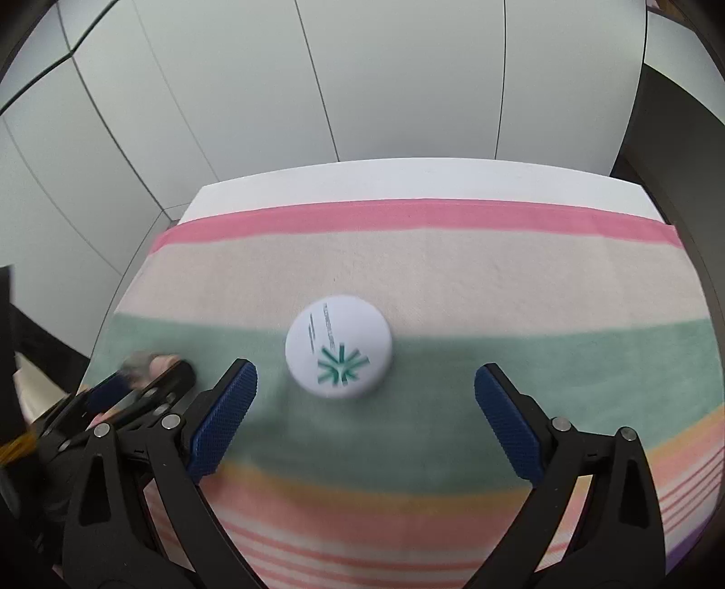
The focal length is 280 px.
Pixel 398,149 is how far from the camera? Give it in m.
About 0.732 m from the camera.

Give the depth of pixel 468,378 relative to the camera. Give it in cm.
Estimated at 13.0 cm.

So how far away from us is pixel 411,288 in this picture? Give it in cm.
16.4 cm or so.

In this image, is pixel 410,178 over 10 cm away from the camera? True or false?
true

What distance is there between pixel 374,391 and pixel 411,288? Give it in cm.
Around 6.4 cm, point to point.

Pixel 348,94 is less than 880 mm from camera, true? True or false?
true

